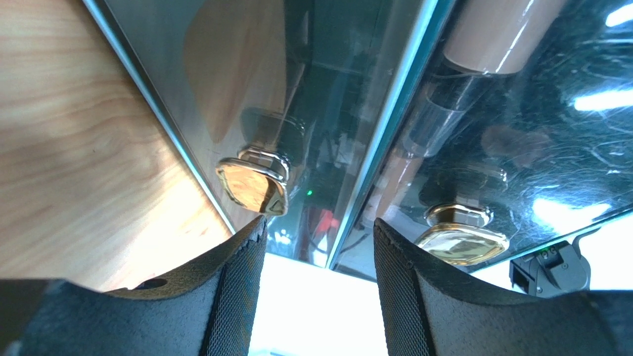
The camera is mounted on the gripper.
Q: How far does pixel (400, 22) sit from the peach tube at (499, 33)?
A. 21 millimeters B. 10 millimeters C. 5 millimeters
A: A. 21 millimeters
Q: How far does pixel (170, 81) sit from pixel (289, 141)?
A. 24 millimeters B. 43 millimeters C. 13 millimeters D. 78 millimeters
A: B. 43 millimeters
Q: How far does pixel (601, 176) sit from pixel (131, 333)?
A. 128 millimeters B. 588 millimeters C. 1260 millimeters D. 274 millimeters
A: A. 128 millimeters
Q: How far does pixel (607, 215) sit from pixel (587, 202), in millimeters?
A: 12 millimeters
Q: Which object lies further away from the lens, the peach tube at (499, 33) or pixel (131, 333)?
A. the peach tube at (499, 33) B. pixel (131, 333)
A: A. the peach tube at (499, 33)
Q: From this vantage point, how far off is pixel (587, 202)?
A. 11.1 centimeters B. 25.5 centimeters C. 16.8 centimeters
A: A. 11.1 centimeters
